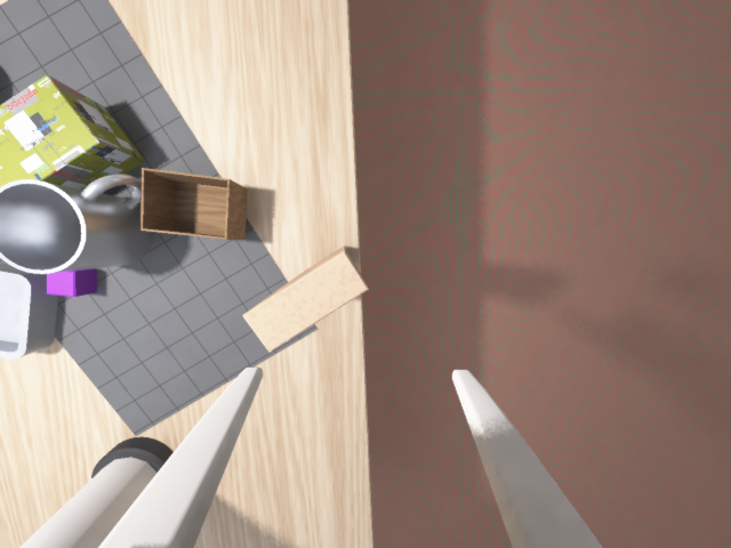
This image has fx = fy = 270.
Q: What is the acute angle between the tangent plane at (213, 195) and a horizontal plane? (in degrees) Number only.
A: 0
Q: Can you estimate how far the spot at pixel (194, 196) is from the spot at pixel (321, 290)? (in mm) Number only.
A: 259
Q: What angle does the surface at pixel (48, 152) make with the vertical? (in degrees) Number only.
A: 90
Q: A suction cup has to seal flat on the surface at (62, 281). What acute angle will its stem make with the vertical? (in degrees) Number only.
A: 0
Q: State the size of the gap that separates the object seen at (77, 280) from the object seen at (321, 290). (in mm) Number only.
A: 231
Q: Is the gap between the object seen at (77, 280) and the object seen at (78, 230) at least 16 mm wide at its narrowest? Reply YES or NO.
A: NO
